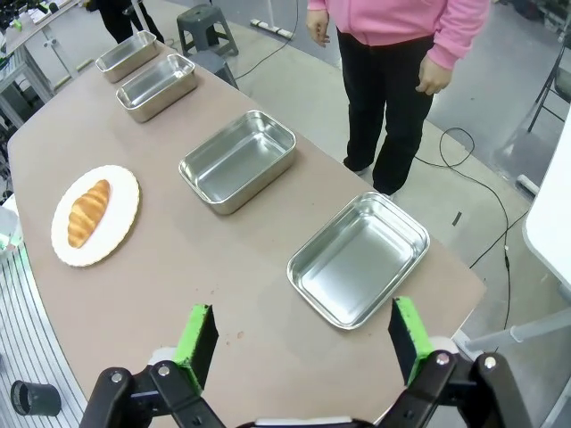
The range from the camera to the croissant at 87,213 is 52.2 cm.
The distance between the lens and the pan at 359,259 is 47.4 cm.
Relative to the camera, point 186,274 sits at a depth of 49.1 cm.
